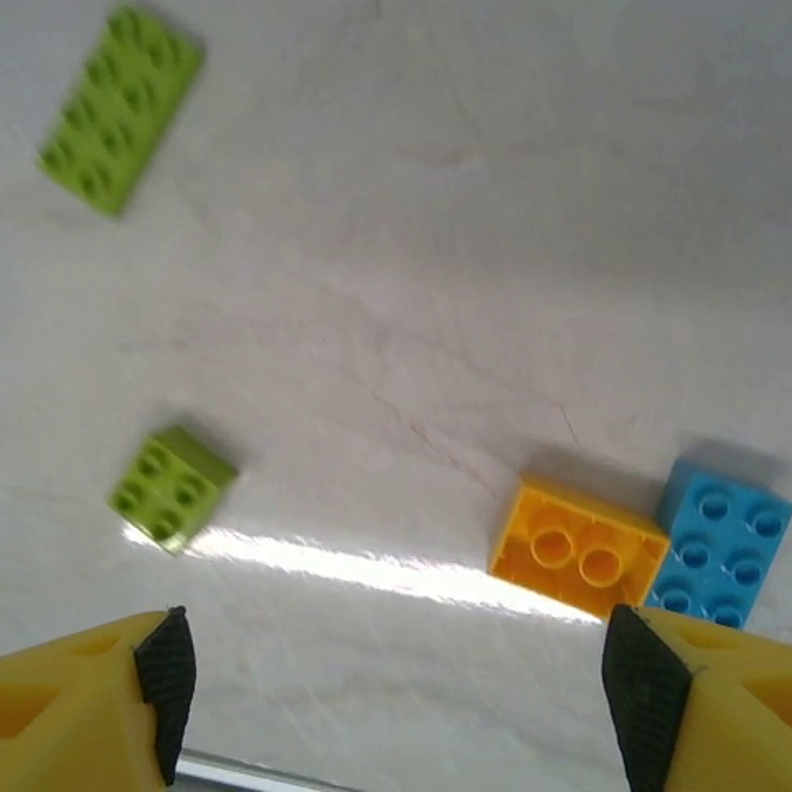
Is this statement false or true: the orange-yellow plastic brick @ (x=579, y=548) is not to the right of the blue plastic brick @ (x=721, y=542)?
True
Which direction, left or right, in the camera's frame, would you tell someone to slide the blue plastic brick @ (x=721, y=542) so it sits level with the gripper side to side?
Left
